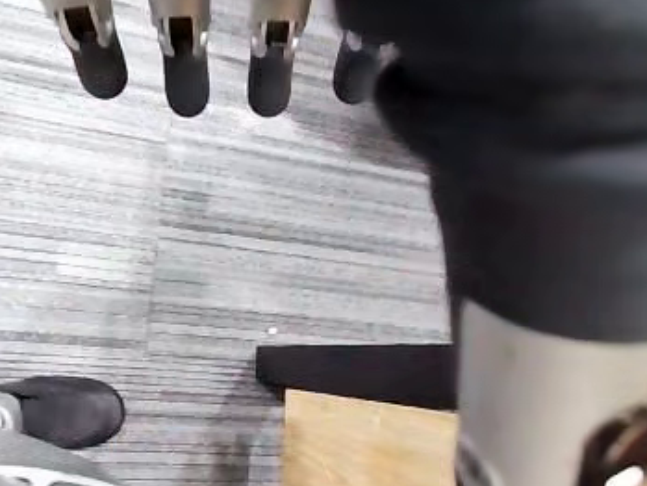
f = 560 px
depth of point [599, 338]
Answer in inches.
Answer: 2.8 in.
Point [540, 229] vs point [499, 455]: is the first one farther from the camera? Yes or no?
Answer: No.
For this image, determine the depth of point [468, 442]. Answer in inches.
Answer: 3.6 in.
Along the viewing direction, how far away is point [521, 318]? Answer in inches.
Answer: 2.9 in.
